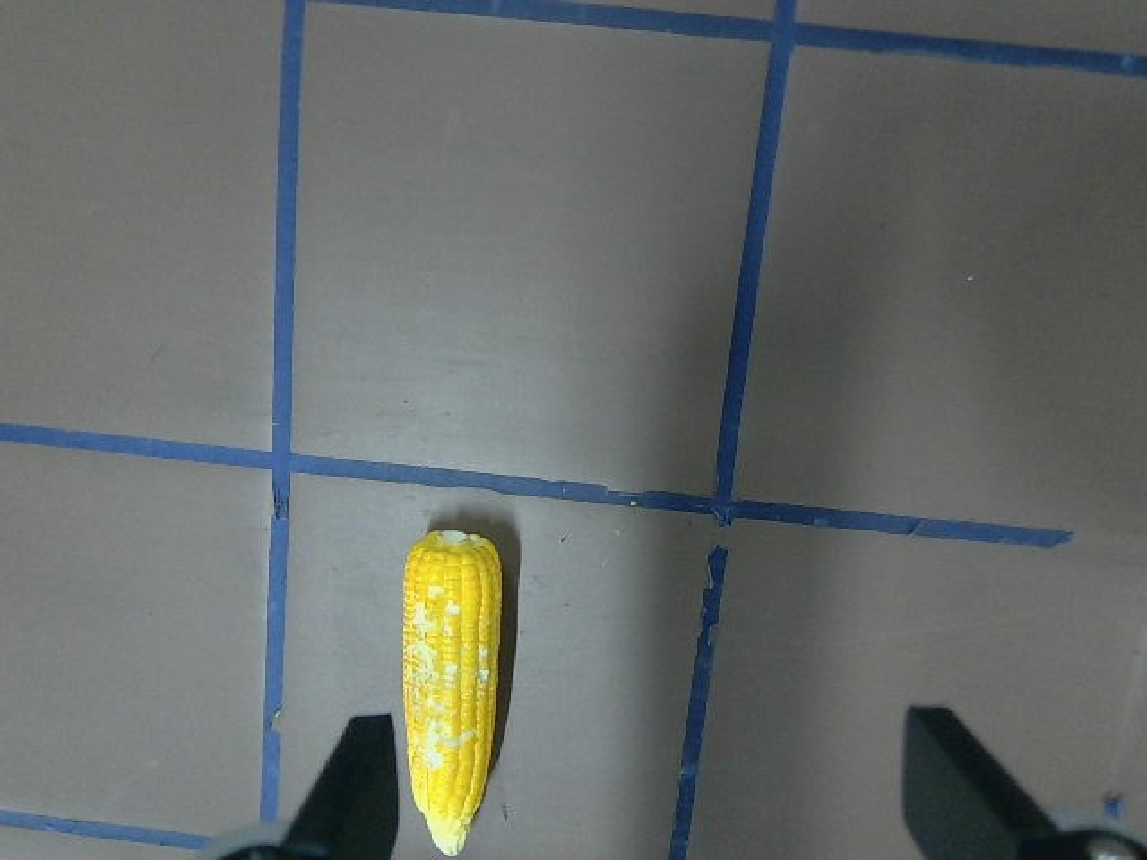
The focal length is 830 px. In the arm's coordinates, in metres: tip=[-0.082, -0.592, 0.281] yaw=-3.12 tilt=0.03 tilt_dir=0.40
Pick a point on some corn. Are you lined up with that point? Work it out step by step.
Corn: pixel (452, 590)
Going straight down, the gripper lands at: (622, 473)
Offset right in the picture ≈ -0.084 m
Offset up in the picture ≈ -0.049 m
Picture right, in the arm's axes = (cos(yaw), sin(yaw)) = (cos(-3.12), sin(-3.12)) = (-1.000, -0.022)
Picture up, in the arm's axes = (-sin(yaw), cos(yaw)) = (0.022, -1.000)
Move = offset right · picture right + offset up · picture up = -0.084 · (-1.000, -0.022) + (-0.049) · (0.022, -1.000) = (0.083, 0.051) m
New position = tip + move = (-0.082, -0.592) + (0.083, 0.051) = (0.001, -0.541) m
Distance to move = √(0.083² + 0.051²) = 0.097 m
Lined up (within 0.02 m)? 0.097 ≥ 0.02, so no
